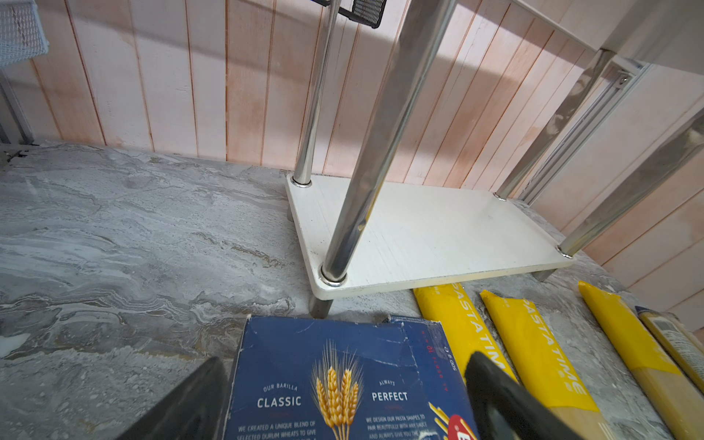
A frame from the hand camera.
Q: how far are the fingertips from the Barilla box at (326, 381)? Tell me briefly.
A: Roughly 9.4 centimetres.
